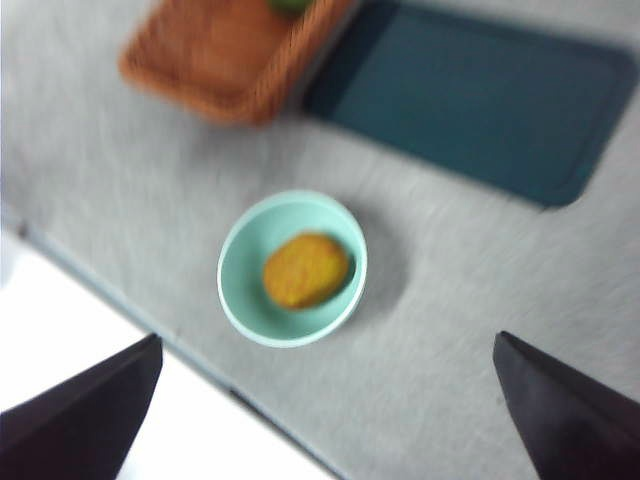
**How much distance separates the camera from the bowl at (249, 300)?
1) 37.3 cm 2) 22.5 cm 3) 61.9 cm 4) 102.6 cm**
1)

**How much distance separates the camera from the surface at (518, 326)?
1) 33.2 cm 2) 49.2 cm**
1)

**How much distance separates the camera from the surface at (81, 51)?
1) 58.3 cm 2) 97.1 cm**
1)

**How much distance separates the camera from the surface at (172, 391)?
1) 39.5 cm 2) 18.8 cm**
1)

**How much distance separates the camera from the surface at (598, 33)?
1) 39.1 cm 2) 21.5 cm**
1)

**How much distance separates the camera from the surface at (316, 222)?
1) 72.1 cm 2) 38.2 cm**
2)

